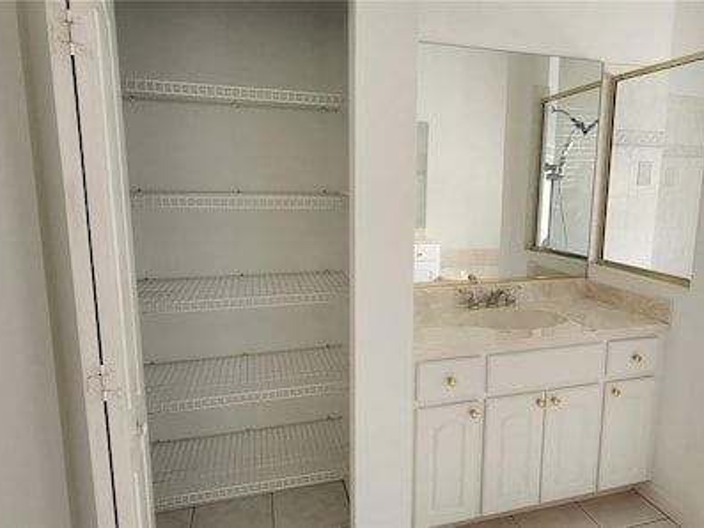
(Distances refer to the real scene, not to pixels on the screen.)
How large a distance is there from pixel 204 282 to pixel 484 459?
1.33m

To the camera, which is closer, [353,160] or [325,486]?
[353,160]

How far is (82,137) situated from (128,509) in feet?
2.66

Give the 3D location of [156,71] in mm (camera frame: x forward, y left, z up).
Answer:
(1969, 742, 742)

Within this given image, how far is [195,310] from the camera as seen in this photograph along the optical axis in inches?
78.3

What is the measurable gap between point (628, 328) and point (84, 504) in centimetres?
203

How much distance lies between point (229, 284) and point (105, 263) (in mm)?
1045

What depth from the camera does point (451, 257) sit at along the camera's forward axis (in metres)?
2.29

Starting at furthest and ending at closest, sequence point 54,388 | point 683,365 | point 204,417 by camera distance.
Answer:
point 204,417, point 683,365, point 54,388

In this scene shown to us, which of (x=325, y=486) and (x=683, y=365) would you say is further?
(x=325, y=486)

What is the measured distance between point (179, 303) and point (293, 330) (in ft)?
1.95

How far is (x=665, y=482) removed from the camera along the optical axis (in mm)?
2021

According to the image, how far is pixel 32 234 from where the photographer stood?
1372 mm

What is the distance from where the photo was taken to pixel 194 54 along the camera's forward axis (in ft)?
6.51

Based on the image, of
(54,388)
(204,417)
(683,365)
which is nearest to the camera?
(54,388)

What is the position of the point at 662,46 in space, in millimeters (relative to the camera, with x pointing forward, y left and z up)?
(2369, -1598, 1118)

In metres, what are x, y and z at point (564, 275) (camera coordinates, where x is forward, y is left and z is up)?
(2.45, -1.11, -0.06)

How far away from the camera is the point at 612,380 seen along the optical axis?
193 centimetres

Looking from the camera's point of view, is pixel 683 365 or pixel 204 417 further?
pixel 204 417

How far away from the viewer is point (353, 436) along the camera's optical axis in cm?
168

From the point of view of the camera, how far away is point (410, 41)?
4.85ft

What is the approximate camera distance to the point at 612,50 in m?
2.32

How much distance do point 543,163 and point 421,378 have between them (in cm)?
133
